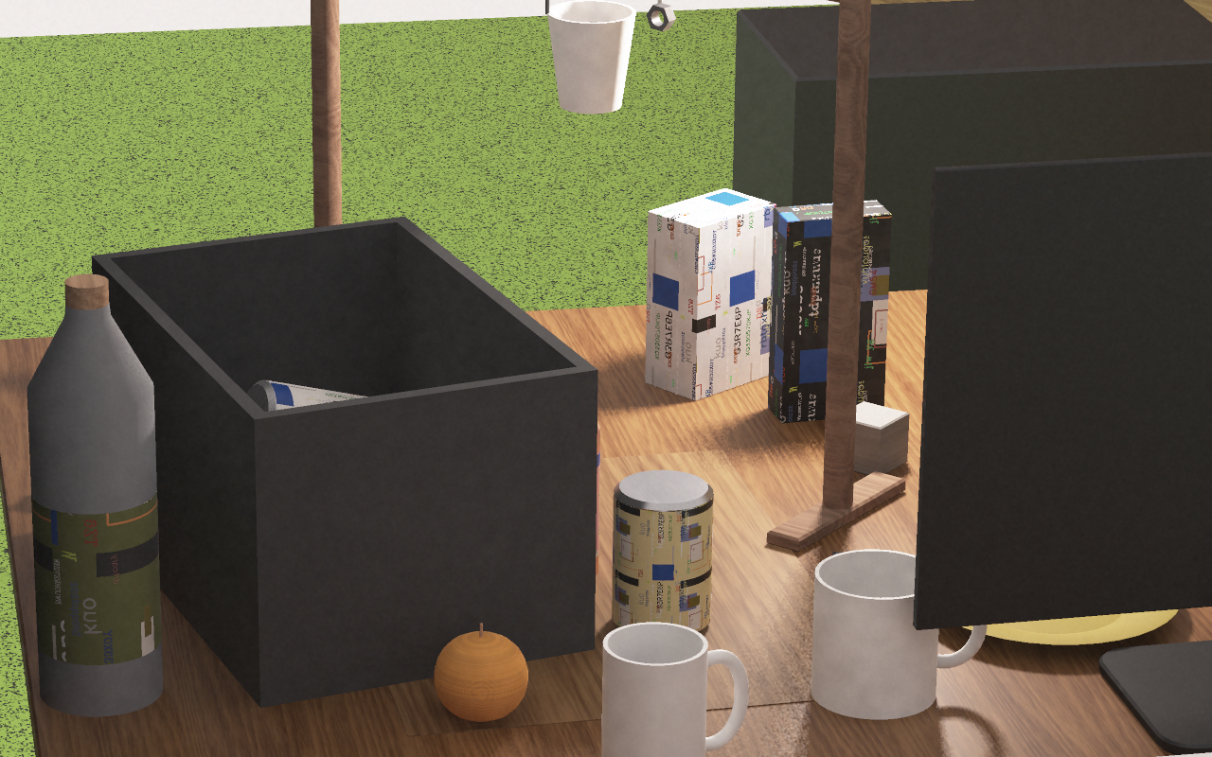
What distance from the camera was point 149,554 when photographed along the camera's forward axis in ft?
9.05

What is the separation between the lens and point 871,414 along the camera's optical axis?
3226 millimetres

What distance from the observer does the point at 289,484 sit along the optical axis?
274.2 cm

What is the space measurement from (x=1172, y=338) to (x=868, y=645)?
304 millimetres

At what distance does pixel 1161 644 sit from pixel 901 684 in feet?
0.75

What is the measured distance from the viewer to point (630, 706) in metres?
2.62

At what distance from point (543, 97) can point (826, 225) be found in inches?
151.83

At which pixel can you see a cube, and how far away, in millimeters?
[880,438], 3202 millimeters

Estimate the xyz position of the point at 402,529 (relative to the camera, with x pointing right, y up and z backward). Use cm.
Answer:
(-14.4, -10.7, -279.1)

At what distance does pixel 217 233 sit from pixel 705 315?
3.09 metres

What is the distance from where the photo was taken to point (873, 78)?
14.797 ft

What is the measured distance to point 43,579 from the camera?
275.7 centimetres

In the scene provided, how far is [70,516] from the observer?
2.72 metres

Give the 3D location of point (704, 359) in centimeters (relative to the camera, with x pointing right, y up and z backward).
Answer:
(8.5, 1.7, -337.0)

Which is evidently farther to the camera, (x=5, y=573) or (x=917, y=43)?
(x=5, y=573)

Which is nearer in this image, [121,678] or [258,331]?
[121,678]

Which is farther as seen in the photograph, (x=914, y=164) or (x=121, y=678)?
(x=914, y=164)

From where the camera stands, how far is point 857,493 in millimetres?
3153
